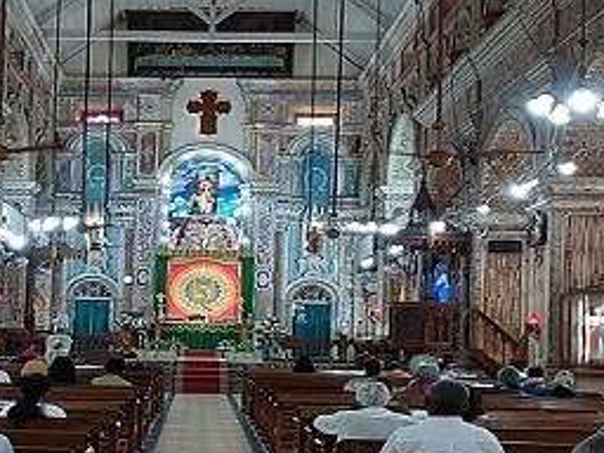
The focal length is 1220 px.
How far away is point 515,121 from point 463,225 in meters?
2.82

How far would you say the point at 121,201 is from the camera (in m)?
34.6

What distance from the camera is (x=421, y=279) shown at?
22238 mm

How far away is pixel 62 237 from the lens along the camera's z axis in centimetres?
3338

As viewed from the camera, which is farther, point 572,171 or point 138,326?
point 138,326

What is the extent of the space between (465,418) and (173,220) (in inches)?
1130

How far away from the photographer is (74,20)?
105ft

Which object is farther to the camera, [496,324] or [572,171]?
[496,324]

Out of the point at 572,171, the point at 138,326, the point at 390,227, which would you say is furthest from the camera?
the point at 138,326

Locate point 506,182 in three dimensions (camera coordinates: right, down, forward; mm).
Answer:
(3219, -680, 20035)

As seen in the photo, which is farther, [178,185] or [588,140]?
[178,185]

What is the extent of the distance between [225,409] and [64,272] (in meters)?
15.0

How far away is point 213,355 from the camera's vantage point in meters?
27.7

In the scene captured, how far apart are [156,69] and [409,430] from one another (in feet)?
97.6

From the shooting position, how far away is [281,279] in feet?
114

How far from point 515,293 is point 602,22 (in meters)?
6.60

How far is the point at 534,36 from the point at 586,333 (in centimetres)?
411

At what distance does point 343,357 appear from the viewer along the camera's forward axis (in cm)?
2687

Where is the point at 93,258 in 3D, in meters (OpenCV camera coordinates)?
(-5.95, 0.90, 34.32)

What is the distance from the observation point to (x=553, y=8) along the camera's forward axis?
16.1 metres

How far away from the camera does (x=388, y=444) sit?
20.0ft

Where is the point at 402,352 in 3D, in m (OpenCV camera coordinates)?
(1.60, 2.04, 19.86)

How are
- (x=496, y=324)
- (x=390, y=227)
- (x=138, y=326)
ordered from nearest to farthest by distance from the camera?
(x=496, y=324), (x=390, y=227), (x=138, y=326)
